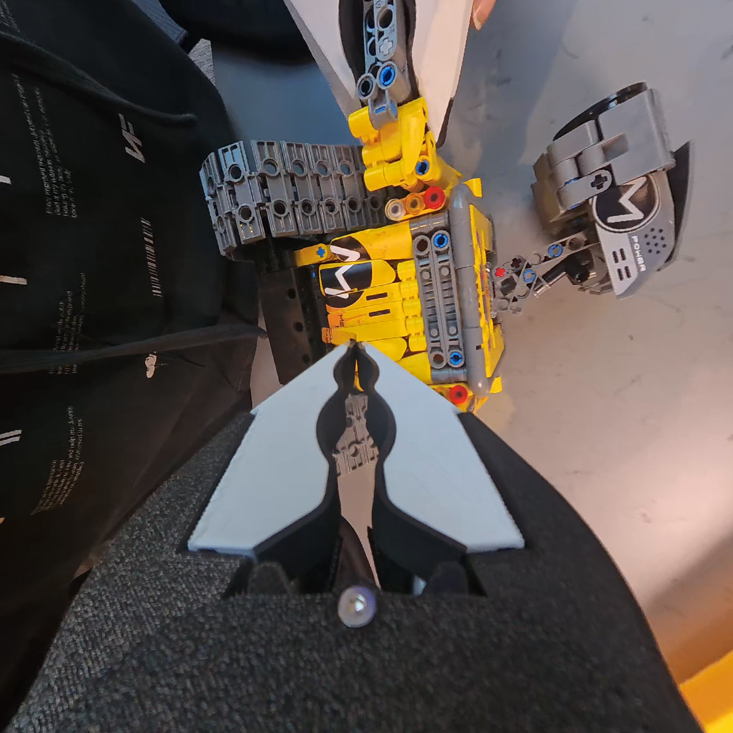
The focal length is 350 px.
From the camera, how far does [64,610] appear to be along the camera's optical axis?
0.738 feet

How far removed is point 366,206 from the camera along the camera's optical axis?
17.0 cm

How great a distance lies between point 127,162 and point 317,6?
0.15 metres

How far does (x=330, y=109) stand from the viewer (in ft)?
0.82

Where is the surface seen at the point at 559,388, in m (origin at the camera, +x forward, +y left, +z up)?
(0.225, -0.124, -0.015)

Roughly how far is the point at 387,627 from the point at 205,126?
1.057ft

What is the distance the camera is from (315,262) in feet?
0.55

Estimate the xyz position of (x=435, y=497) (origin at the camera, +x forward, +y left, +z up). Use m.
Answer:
(0.071, -0.014, -0.027)

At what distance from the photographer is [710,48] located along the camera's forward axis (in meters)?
0.16

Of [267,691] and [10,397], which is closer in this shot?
[267,691]

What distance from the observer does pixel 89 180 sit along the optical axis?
19.5 centimetres

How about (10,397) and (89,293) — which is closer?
(10,397)

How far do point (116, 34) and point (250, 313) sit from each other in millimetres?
181

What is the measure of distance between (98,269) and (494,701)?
248 mm

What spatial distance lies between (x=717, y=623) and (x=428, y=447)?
0.914 ft

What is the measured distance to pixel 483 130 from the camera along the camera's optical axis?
21.1 centimetres

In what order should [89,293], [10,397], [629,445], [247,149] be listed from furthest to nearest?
1. [629,445]
2. [89,293]
3. [10,397]
4. [247,149]

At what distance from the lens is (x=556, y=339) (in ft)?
0.72

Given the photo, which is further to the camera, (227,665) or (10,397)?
(10,397)

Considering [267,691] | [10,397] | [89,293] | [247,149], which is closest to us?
[267,691]

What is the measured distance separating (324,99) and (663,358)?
0.887ft

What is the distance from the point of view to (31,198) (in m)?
0.17

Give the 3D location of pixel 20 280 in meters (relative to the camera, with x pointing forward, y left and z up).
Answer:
(0.168, 0.166, 0.041)
